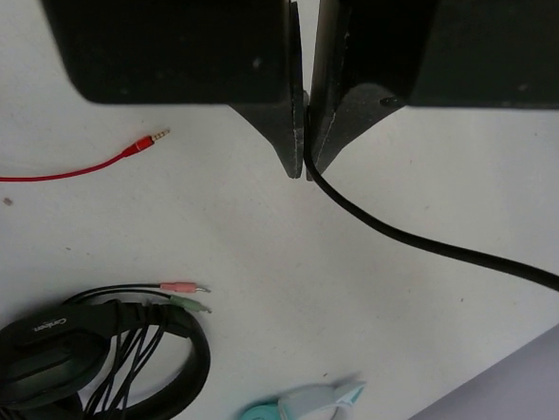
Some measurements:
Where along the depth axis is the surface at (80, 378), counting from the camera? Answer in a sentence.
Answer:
Measured from the camera, the surface at (80, 378) is 0.284 m away.
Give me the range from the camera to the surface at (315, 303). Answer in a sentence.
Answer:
The surface at (315, 303) lies at roughly 0.425 m from the camera.
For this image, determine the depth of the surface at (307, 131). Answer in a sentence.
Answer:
From the look of it, the surface at (307, 131) is 0.100 m from the camera.
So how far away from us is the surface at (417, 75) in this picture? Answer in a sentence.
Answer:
In this image, the depth of the surface at (417, 75) is roughly 0.032 m.
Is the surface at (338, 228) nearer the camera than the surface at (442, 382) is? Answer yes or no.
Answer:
Yes
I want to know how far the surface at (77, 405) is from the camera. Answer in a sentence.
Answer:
The estimated depth of the surface at (77, 405) from the camera is 0.340 m.
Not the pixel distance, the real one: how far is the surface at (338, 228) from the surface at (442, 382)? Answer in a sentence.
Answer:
The estimated distance from the surface at (442, 382) to the surface at (338, 228) is 0.445 m.
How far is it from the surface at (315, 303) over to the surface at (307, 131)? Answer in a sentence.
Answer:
In the real scene, the surface at (315, 303) and the surface at (307, 131) are separated by 0.351 m, point to point.
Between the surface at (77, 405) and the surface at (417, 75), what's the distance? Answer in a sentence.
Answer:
The distance of the surface at (77, 405) from the surface at (417, 75) is about 0.412 m.
